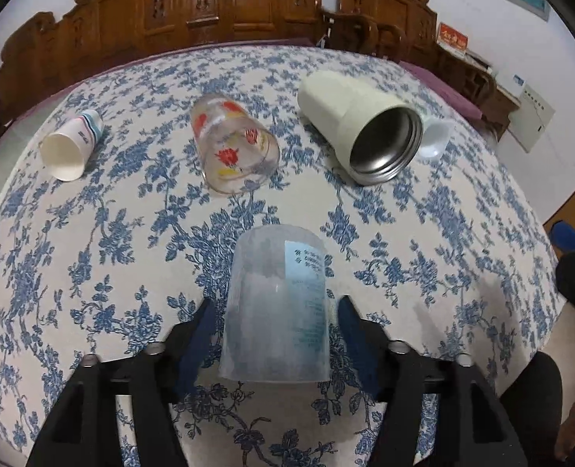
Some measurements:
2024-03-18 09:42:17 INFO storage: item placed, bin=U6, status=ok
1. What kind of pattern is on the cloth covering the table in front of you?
It has a pattern of flowers and leafy vines.
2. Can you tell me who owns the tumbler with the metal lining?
I can't tell from the photo.
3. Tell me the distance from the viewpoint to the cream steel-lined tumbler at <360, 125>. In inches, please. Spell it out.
Seven inches
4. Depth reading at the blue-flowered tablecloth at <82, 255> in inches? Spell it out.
Six inches
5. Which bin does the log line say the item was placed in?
The log line gives the bin as U6.
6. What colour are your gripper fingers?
My gripper fingers are black.
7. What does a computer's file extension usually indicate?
It usually indicates what type of file it is.
